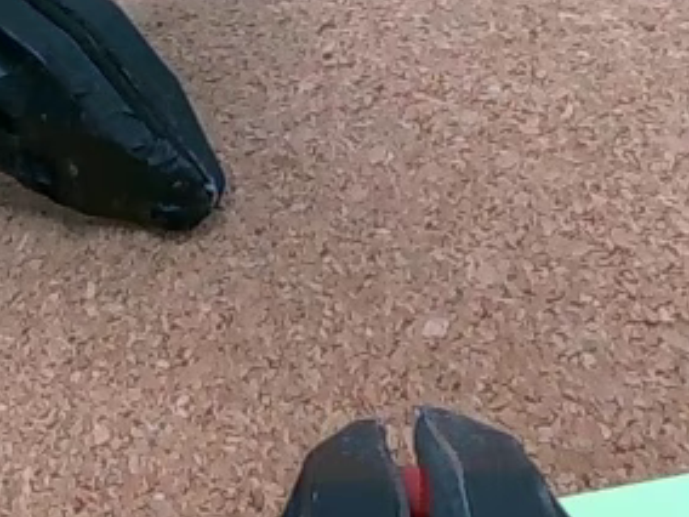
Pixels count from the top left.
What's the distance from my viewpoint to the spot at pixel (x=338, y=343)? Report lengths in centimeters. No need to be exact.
12 centimeters
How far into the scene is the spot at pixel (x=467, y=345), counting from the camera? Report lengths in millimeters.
121 millimeters
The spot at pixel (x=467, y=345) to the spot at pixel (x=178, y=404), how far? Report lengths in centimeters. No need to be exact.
4 centimeters
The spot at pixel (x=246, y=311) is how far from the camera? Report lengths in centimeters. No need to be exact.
13 centimeters
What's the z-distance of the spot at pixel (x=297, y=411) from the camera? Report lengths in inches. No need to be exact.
5 inches
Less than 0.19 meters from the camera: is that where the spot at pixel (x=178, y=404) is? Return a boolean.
True
